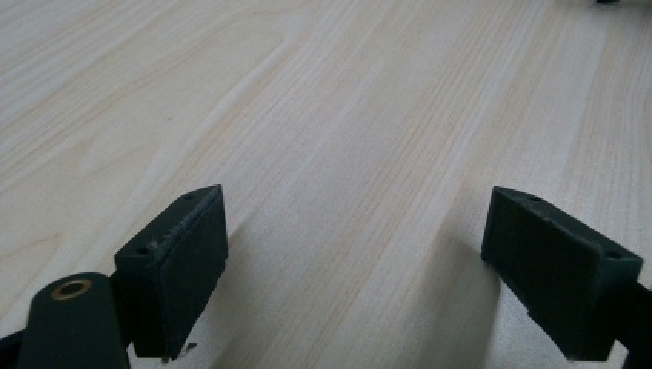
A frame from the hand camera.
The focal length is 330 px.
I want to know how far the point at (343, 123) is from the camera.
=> 126 mm, roughly.
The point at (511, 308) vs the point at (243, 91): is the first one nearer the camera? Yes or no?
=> Yes.
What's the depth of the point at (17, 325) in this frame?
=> Depth: 83 mm.
